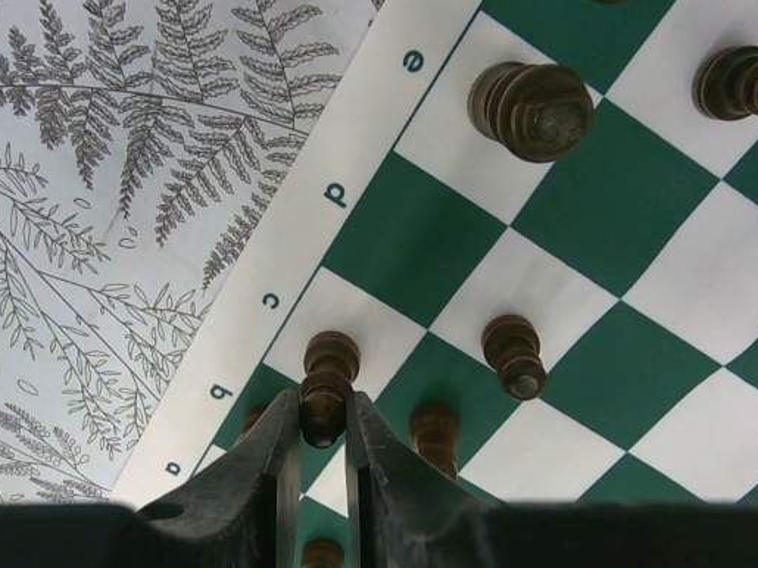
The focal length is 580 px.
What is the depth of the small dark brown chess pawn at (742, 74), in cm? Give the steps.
Real span ≈ 1.5 cm
Edges: (742, 47), (742, 118)
Apparent span = 118 - 47 = 71 px
Depth = focal length · real span / apparent span = 580 · 1.5 / 71 = 12.3 cm
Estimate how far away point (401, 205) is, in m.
0.155
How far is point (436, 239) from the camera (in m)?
0.157
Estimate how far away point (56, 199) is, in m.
0.168
